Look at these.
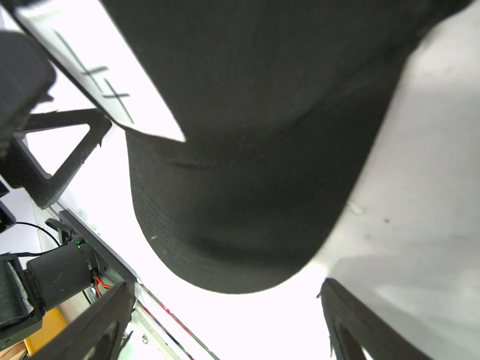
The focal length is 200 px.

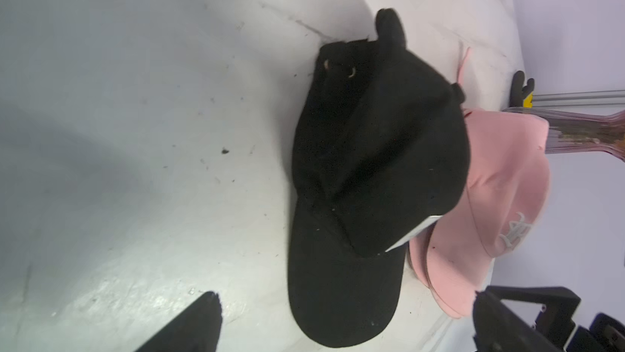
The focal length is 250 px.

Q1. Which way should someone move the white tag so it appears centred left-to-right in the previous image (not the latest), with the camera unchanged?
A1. right

